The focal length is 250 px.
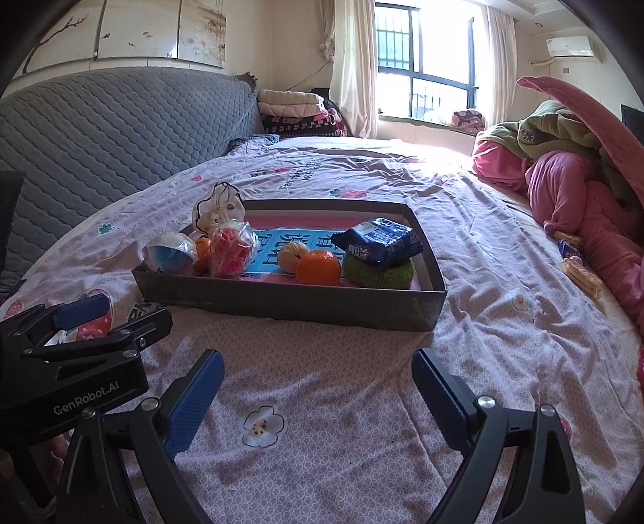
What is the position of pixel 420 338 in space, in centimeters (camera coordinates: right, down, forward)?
(7.9, 4.3, 17.8)

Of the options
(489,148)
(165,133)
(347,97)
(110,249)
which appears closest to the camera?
(110,249)

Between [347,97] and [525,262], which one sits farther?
[347,97]

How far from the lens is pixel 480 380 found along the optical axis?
132mm

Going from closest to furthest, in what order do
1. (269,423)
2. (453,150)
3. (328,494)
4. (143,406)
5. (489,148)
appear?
(143,406) < (328,494) < (269,423) < (489,148) < (453,150)

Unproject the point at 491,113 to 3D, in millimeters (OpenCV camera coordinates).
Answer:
(1929, -1888, 1771)

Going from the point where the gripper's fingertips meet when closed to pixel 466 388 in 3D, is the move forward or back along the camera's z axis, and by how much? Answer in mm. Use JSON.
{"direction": "back", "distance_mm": 55}

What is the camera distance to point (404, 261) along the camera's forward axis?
214mm

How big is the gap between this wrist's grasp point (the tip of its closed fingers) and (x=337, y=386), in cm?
3.6

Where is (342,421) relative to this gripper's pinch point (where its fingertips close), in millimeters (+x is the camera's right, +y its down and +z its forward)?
(13, 46, 1)

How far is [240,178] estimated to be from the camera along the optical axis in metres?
0.574

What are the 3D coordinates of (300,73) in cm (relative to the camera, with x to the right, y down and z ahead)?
(-20.5, -227.8, 199.0)

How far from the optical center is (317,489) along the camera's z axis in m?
0.098

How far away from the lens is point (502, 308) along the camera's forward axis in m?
0.199

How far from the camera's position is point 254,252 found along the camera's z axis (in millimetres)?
239

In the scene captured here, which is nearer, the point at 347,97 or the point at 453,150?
the point at 347,97

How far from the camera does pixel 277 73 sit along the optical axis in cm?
200.4

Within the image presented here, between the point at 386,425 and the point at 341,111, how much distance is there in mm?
2703

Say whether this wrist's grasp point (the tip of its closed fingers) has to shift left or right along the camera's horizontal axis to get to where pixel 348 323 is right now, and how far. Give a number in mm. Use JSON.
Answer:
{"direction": "right", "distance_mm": 21}

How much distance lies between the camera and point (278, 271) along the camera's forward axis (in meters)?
0.250

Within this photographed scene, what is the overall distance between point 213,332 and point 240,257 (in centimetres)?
7.6

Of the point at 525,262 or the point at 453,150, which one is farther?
the point at 453,150

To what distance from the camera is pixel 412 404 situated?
0.133 meters

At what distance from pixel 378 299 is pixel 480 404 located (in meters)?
0.115

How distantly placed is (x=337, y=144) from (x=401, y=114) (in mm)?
2335

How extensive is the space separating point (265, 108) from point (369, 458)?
209.8 cm

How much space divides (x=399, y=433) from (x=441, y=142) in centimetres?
305.6
